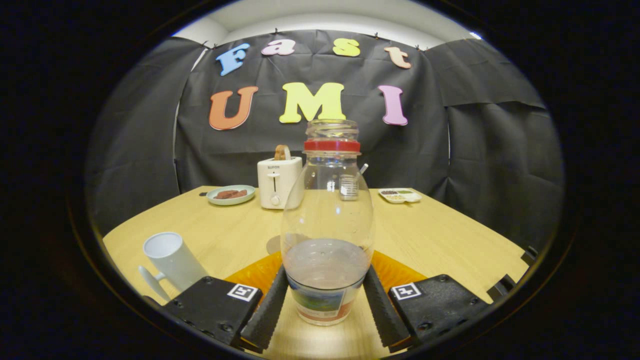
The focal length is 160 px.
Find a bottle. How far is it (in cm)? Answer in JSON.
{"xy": [327, 214], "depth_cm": 8.5}
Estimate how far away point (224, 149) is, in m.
0.732
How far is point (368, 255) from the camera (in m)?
0.095
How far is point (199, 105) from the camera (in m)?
0.672
